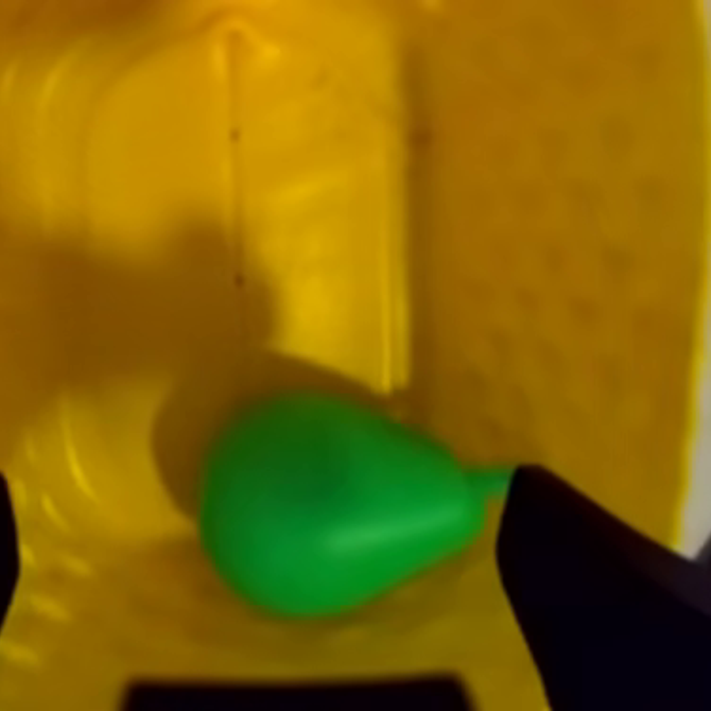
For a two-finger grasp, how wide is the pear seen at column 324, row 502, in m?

About 0.073 meters

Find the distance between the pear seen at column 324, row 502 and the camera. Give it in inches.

About 7.5 inches

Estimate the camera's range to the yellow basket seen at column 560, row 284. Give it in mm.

About 186 millimeters

